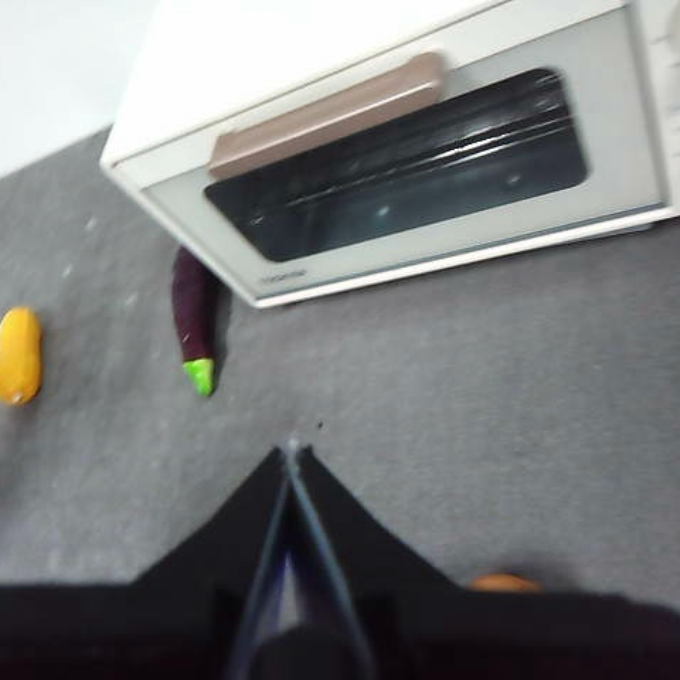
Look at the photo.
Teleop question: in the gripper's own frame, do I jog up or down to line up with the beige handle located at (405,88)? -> Up.
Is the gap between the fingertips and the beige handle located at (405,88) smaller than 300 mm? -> Yes.
